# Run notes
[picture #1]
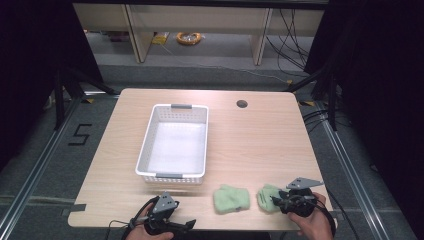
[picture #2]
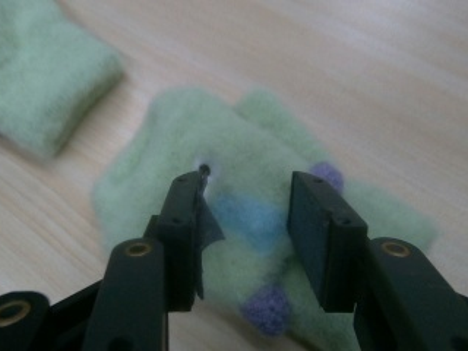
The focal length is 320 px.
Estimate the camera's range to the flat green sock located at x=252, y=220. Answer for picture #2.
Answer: 9.8 cm.
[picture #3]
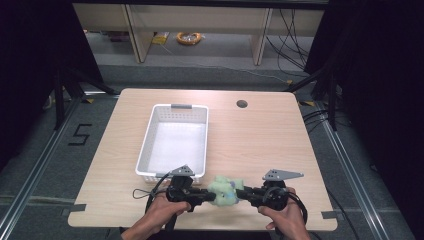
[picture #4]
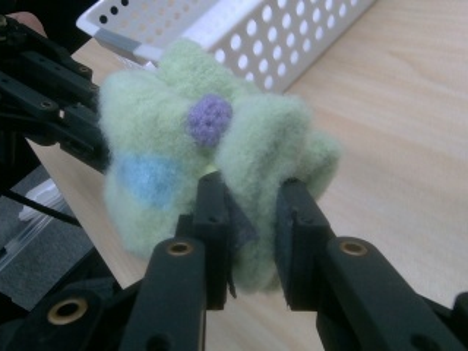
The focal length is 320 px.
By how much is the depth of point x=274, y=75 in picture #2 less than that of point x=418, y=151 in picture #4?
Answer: 3.4 cm.
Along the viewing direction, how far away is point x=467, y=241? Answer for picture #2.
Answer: 12.3 cm.
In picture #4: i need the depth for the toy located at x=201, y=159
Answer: 9.6 cm.
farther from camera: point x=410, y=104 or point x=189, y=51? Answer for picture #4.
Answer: Point x=410, y=104.
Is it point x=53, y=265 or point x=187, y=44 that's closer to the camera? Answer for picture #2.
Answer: Point x=53, y=265.
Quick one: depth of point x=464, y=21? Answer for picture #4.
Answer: 22.6 cm.
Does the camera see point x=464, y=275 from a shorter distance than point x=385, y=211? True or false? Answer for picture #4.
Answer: True.
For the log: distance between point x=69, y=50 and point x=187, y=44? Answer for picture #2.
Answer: 5.8 cm.
